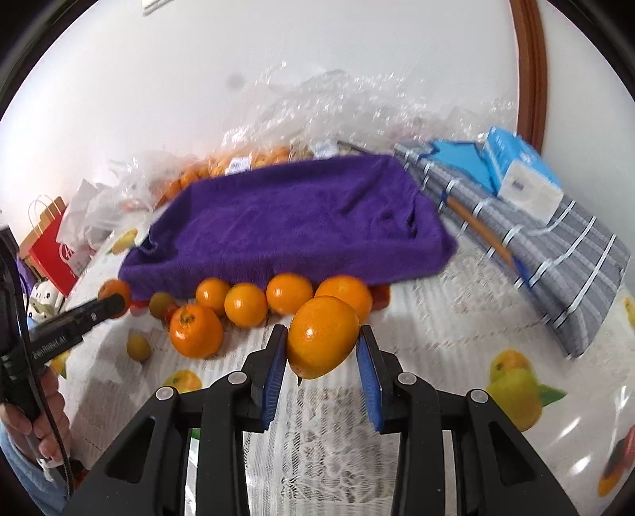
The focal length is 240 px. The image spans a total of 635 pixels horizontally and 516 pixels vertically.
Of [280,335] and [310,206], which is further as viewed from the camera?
[310,206]

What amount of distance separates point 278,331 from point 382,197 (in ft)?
0.744

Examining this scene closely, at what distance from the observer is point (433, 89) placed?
0.361 m

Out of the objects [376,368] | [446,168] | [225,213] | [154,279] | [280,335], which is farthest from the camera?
[225,213]

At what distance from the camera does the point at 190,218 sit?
323 mm

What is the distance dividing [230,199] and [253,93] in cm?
24.9

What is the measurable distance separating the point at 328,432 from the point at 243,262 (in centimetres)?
14.0

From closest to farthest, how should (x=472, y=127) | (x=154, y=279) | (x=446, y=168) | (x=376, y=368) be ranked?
(x=376, y=368) < (x=154, y=279) < (x=446, y=168) < (x=472, y=127)

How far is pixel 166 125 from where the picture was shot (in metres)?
0.409

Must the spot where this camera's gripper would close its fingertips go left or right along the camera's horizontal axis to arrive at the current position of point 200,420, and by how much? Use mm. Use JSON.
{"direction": "left", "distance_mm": 40}

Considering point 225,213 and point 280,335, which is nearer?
point 280,335

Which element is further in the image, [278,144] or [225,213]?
[278,144]

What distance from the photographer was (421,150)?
0.277m

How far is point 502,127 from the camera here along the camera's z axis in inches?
14.19

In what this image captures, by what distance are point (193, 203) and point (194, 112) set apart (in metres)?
0.260

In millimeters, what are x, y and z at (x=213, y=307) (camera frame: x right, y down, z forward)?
(-88, 30, 181)

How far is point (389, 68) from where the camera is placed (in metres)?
0.345

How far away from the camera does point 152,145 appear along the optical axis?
0.438m

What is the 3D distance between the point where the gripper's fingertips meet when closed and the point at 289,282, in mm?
63

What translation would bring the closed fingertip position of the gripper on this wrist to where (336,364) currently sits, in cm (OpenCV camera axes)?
(0.5, 0.6, -2.5)

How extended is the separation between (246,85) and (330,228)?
38.3 cm

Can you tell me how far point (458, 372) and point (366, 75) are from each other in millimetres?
502

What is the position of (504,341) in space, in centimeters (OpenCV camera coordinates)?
(13.8, 5.5, 14.1)

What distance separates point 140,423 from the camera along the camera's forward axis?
4.5cm

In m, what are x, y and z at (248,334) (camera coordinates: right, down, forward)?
(-0.058, 0.051, 0.182)

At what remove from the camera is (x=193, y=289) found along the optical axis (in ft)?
0.683

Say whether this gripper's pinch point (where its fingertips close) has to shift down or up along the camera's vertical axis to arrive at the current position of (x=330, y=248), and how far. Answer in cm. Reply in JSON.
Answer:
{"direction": "up", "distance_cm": 5.2}
